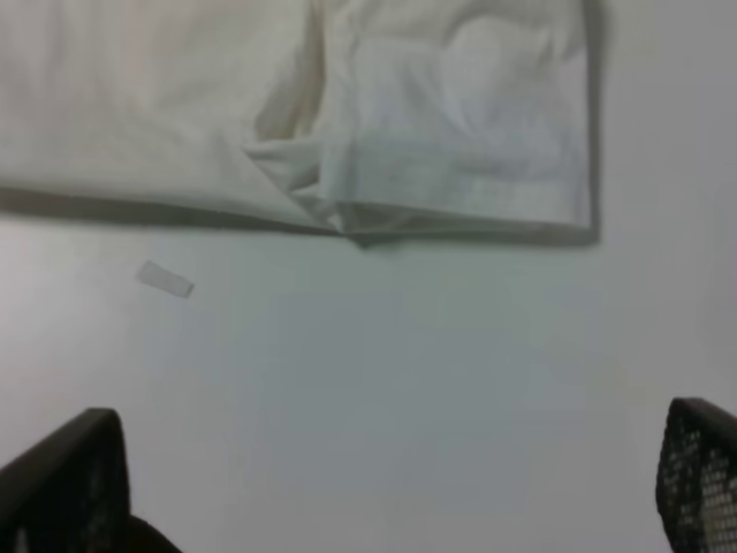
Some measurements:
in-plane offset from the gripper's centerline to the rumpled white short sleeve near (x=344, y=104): left: 0.008m, up: 0.016m
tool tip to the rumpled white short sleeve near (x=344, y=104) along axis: 0.269m
